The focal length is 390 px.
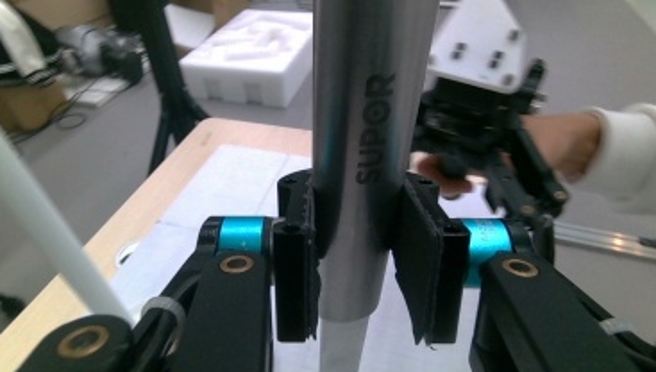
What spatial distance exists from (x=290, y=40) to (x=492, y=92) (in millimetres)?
2179

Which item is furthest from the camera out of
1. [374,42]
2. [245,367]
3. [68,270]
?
[68,270]

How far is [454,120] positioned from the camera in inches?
9.98

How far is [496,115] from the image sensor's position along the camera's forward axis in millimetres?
235

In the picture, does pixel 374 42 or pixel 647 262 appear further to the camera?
pixel 647 262

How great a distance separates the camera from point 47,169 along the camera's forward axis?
1.676 metres

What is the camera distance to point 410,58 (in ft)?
0.239

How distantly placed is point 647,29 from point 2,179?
377.3 cm

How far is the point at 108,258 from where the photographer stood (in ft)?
1.675

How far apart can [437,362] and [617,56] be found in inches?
113.29

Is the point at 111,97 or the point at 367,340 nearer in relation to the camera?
the point at 367,340

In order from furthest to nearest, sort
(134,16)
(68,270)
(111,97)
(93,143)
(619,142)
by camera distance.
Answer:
(111,97), (93,143), (134,16), (619,142), (68,270)

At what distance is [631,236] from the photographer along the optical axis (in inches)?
52.81

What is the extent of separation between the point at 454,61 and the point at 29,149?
215.9cm

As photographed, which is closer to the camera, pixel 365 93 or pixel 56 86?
pixel 365 93

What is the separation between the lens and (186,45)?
7.436 feet

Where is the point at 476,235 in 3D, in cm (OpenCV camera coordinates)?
(3.1, 1.0, 8.1)

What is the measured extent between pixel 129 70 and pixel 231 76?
69.0 centimetres

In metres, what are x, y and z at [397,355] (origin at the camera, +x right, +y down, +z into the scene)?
(0.072, 0.175, 0.403)

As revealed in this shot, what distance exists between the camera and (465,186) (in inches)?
12.20

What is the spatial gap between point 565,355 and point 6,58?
218.5 cm

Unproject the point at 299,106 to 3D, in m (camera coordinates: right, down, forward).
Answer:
(-0.154, -0.424, 2.064)

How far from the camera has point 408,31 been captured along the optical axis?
70mm
